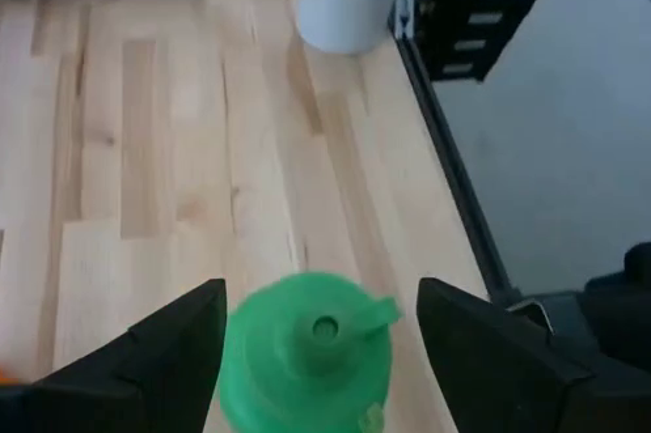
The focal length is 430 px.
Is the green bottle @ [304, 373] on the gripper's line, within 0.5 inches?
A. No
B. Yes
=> A
